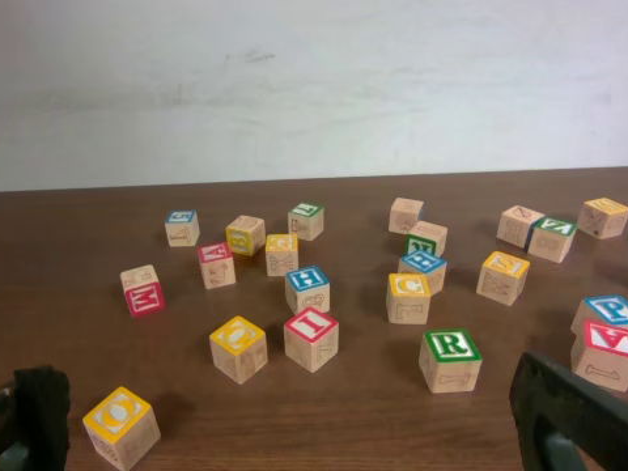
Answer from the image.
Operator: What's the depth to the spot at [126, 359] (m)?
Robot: 0.329 m
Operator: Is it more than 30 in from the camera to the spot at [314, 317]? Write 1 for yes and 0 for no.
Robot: 0
